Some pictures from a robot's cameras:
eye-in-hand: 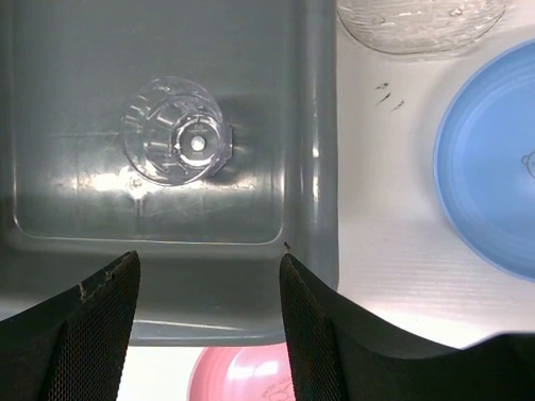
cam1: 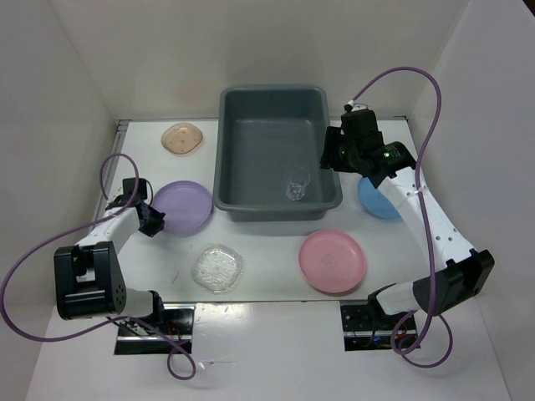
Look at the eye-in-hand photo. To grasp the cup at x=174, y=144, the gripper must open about 0.107 m.
